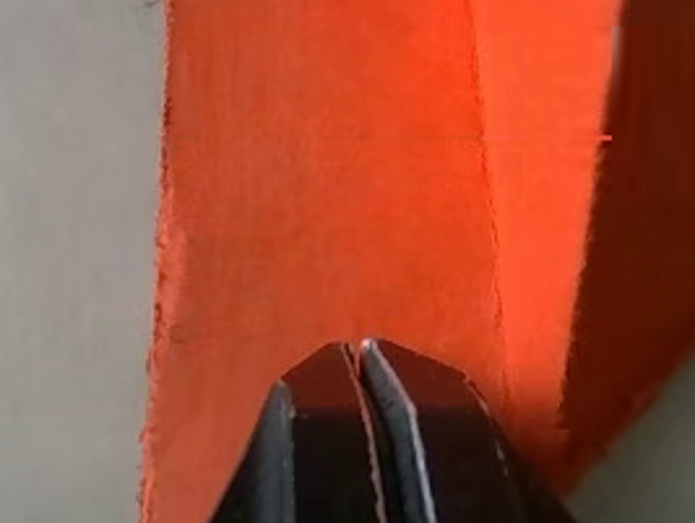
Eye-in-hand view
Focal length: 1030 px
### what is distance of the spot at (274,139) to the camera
Roughly 11.8 centimetres.

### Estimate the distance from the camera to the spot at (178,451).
10.3 centimetres, roughly.

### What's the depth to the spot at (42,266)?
The spot at (42,266) sits about 11.6 centimetres away.

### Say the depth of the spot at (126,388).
The camera is 10.7 centimetres from the spot at (126,388).

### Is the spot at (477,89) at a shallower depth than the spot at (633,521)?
no

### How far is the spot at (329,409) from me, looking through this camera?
8.0 centimetres or so.

